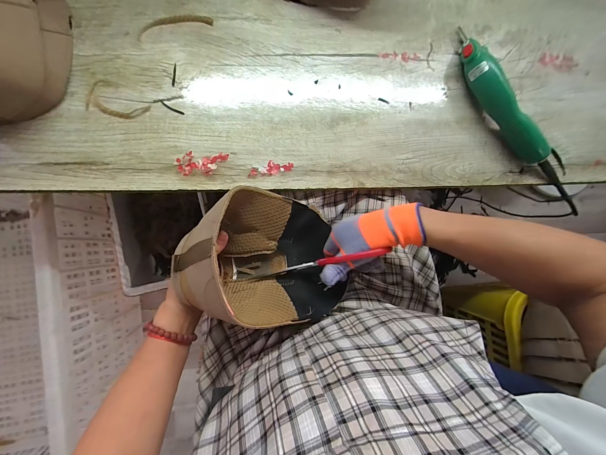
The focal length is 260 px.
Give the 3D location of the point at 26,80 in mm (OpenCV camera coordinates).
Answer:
(-332, -177, 312)

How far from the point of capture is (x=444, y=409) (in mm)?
179

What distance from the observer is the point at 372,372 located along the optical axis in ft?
0.663

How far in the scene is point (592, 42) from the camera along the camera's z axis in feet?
1.570

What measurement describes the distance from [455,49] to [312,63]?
0.835ft

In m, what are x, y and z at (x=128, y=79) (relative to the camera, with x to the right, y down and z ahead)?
(-0.251, -0.213, 0.376)

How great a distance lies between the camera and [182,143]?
376 millimetres

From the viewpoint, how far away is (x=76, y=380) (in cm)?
50.8

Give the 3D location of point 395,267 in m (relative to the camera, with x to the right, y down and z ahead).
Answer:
(0.144, 0.062, 0.403)

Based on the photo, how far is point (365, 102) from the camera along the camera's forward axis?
0.417m

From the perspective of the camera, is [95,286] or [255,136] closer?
[255,136]

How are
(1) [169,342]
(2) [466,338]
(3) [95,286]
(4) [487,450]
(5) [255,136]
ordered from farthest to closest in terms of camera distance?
(3) [95,286], (5) [255,136], (1) [169,342], (2) [466,338], (4) [487,450]

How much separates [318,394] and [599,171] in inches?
24.46

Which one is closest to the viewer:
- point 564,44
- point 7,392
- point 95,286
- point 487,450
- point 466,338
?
point 487,450

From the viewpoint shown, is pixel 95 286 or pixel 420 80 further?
pixel 95 286

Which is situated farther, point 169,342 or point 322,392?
point 169,342

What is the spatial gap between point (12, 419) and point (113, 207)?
30.14 inches

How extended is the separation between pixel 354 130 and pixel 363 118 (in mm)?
26

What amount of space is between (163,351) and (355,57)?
1.654ft

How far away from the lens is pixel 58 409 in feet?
1.469

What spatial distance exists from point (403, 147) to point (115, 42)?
45.8 cm

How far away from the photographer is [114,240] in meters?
0.698

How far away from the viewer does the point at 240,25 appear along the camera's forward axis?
40.5 centimetres
